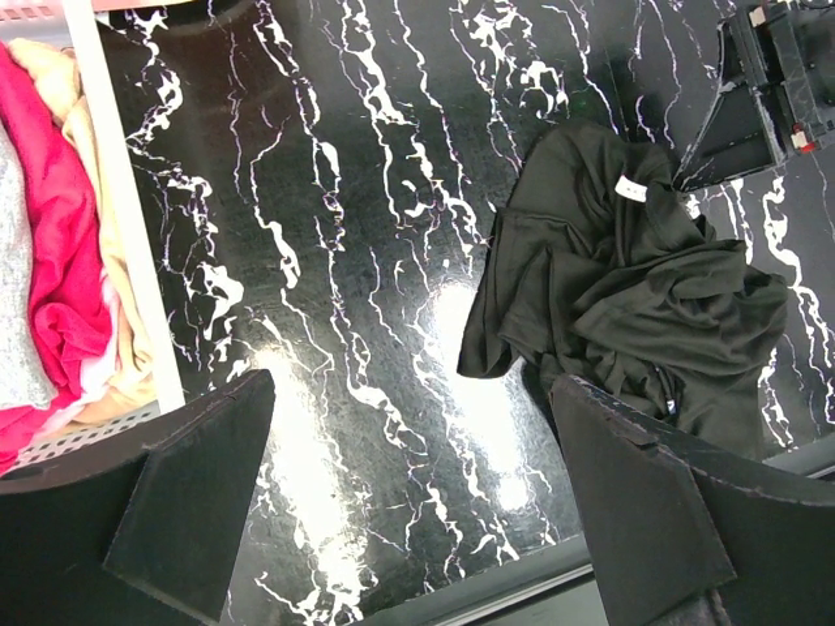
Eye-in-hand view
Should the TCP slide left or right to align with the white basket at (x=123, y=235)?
Left.
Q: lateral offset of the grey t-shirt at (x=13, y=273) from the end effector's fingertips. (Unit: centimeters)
20.4 cm to the left.
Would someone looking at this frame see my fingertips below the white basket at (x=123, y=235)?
Yes.
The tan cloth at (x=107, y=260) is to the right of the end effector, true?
No.
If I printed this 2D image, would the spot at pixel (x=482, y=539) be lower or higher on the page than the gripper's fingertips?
Lower.
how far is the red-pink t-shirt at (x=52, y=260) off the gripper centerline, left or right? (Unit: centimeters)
19.3 cm to the left.
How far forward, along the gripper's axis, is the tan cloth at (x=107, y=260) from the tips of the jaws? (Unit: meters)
0.122 m.
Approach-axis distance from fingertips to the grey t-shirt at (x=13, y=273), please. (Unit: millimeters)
98 mm.
